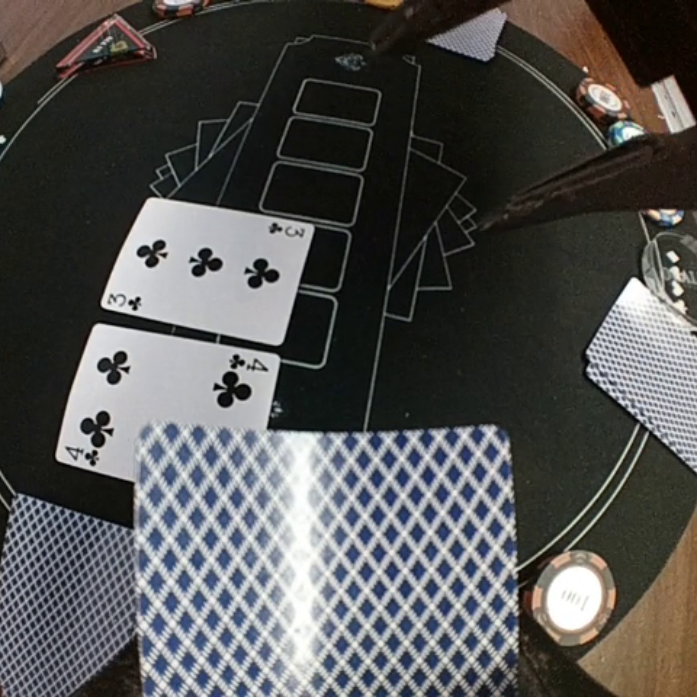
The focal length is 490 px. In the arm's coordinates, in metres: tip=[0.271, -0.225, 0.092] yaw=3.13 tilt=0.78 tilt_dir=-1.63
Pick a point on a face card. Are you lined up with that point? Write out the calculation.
Face card: pixel (134, 376)
Where the gripper would land if lowered straight down: (344, 616)
Error right in the image ~ -0.083 m
Error up in the image ~ 0.078 m
Image right, in the arm's axes = (cos(yaw), sin(yaw)) = (cos(3.13), sin(3.13)) = (-1.000, 0.012)
Image up, in the arm's axes = (-sin(yaw), cos(yaw)) = (-0.012, -1.000)
Move = error right * image right + error up * image up = -0.083 * (-1.000, 0.012) + 0.078 * (-0.012, -1.000) = (0.082, -0.079) m
Goal = tip + move = (0.271, -0.225) + (0.082, -0.079) = (0.353, -0.304) m
Length of the move = sqrt(0.082**2 + (-0.079)**2) = 0.114 m
Lined up (within 0.02 m)? 0.114 >= 0.02, so no
